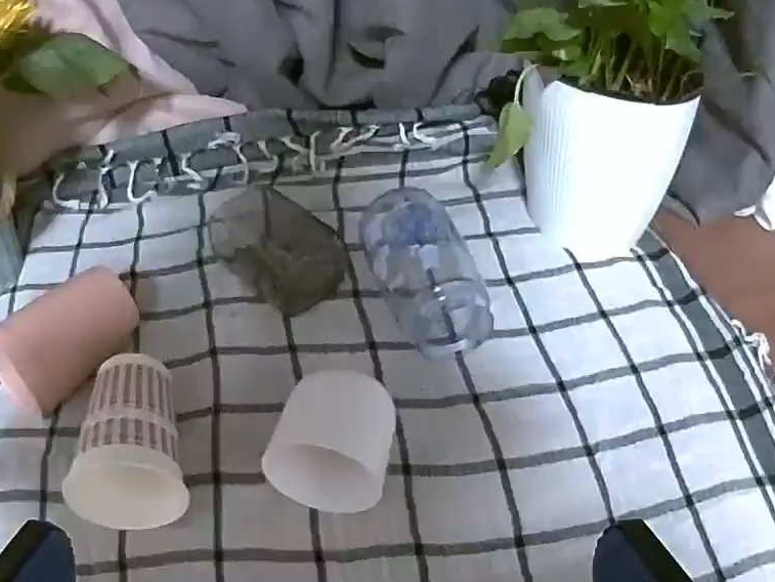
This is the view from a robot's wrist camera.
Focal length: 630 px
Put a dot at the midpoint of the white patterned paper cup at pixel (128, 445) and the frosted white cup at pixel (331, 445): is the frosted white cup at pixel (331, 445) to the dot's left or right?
right

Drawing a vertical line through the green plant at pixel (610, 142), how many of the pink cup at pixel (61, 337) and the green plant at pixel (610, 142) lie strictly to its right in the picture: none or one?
none

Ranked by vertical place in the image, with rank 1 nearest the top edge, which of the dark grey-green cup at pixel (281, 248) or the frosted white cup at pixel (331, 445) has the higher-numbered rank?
the frosted white cup

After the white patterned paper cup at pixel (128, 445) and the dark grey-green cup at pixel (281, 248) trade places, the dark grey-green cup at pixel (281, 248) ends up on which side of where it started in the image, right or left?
left

